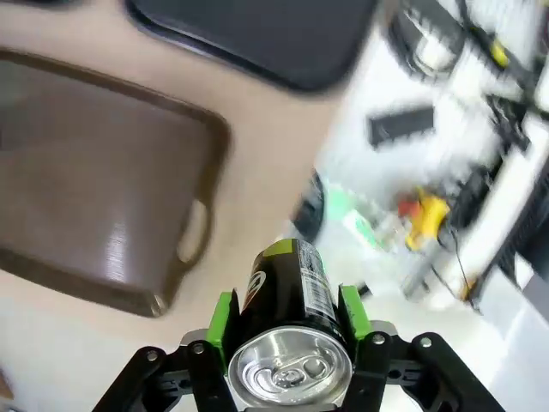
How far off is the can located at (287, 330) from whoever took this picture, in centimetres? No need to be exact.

10 cm

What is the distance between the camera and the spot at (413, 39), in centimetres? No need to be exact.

45 cm

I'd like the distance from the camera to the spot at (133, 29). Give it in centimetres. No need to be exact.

25 cm

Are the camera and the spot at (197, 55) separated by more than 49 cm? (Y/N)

N

